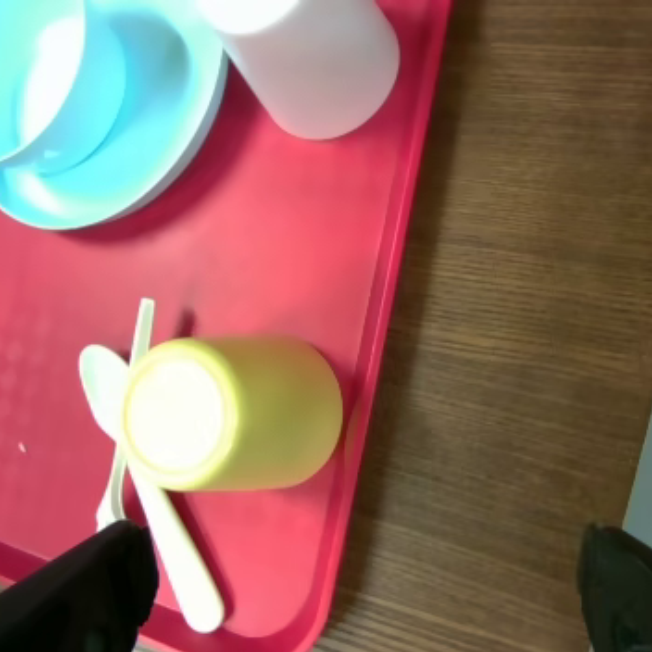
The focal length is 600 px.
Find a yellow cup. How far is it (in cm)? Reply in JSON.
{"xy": [234, 404], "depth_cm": 21.4}
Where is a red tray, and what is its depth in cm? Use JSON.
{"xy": [258, 250], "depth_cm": 31.2}
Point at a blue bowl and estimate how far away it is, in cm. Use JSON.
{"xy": [21, 84], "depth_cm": 36.7}
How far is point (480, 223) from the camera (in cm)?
28.0
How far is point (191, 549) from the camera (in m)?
0.299
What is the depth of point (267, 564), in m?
0.292
